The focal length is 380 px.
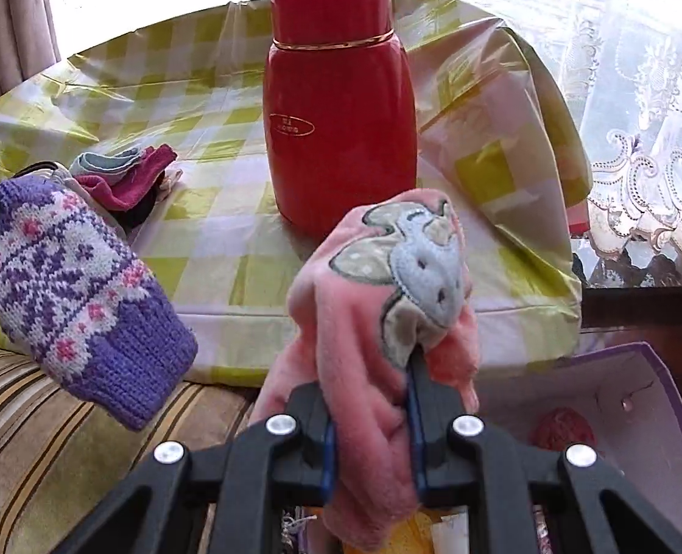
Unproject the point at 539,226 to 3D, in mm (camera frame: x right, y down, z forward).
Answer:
(171, -43, 289)

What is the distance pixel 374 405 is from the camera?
3.49 inches

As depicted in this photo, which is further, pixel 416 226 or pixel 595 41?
pixel 595 41

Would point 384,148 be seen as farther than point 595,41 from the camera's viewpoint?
No

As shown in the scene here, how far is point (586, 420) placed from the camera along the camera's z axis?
307 mm

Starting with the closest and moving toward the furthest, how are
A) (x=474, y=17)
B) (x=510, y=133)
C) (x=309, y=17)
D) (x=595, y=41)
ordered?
(x=309, y=17), (x=510, y=133), (x=474, y=17), (x=595, y=41)

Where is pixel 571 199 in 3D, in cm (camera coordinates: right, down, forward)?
(31.0, -10.2, 43.0)

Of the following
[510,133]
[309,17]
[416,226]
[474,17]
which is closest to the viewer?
[416,226]

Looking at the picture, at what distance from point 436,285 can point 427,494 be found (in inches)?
2.41

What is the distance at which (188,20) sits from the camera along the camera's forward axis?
55.7 centimetres

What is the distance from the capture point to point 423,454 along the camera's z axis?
74 mm

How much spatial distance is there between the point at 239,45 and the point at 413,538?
0.750 m

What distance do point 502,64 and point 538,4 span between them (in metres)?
0.428

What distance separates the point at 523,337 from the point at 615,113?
2.349ft

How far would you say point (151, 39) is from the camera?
22.43 inches

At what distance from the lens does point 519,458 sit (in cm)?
6.5

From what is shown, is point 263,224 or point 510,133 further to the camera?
point 263,224

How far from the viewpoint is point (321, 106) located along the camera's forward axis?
0.243m

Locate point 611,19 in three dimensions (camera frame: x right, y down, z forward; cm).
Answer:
(51.4, -49.7, 45.1)

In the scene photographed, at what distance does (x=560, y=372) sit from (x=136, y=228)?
455 millimetres

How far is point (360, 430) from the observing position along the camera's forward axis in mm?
85

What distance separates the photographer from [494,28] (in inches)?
11.84

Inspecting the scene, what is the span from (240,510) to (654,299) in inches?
52.13
